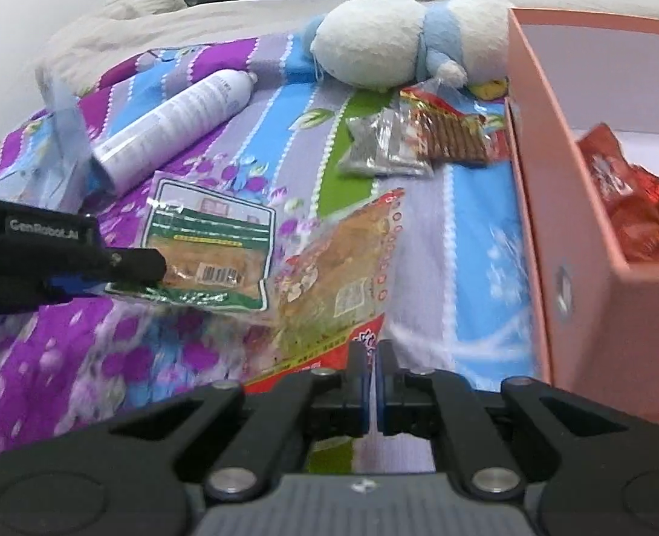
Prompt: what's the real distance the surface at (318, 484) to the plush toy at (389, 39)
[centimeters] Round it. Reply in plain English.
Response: approx 43cm

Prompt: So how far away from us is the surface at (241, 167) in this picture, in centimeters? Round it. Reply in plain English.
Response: I'd estimate 41cm.

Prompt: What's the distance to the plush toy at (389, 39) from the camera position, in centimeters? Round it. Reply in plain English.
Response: It's 40cm away.

